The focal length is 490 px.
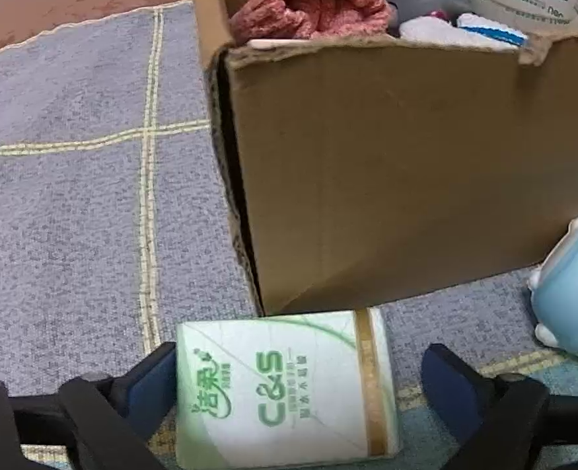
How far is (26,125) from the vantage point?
0.248 m

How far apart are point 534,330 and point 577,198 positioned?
47 mm

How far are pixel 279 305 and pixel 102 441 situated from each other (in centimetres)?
8.9

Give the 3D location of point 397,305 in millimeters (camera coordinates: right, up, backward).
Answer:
(39, -25, -172)

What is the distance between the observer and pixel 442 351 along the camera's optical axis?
0.434 feet

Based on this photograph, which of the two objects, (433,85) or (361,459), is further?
(361,459)

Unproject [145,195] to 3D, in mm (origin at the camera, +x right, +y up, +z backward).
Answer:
(-64, 17, -212)

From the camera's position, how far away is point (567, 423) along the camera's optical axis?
84 millimetres

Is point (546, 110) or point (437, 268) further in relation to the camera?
point (437, 268)

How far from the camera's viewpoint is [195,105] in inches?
9.89

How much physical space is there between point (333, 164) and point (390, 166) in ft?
0.046

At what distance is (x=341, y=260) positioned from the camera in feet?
0.462

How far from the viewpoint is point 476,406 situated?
0.102 m

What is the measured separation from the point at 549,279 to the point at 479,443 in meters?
0.088

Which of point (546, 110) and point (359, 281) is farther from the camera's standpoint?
point (359, 281)

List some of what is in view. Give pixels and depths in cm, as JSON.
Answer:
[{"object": "cardboard box", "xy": [443, 160], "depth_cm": 11.3}, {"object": "green-and-white tissue pack", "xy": [287, 389], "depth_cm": 13.4}]

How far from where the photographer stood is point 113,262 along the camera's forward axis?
190 mm

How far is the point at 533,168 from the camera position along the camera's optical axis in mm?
121
